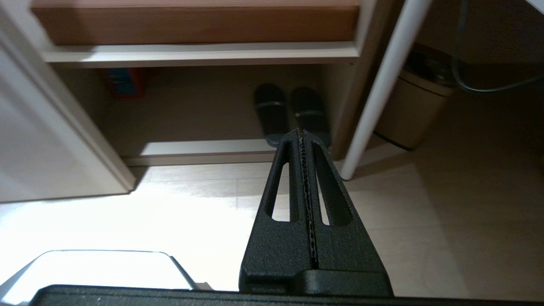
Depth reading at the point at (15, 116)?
22.7 in
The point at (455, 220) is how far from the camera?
33.1 in
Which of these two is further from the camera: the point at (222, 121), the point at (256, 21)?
the point at (222, 121)
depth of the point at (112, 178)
31.2 in
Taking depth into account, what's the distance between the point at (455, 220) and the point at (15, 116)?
46.2 in
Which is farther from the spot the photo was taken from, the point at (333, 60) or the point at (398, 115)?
the point at (398, 115)
